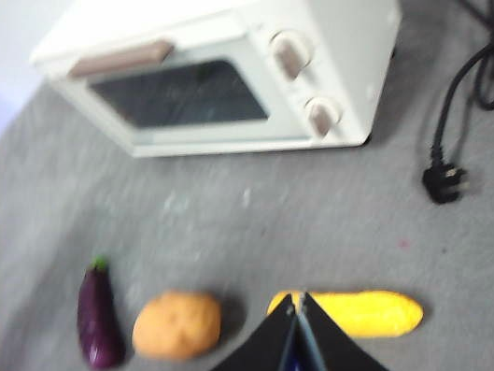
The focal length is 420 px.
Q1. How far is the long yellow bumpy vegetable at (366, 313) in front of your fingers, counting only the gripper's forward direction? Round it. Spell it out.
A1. seven inches

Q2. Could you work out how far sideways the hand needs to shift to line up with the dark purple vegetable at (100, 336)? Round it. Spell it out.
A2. left by eight inches

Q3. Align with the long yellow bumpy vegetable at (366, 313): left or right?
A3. right

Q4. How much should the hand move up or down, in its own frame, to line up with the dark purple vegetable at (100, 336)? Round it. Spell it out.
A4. down by eight inches

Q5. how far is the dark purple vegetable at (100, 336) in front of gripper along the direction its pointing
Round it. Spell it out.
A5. ten inches

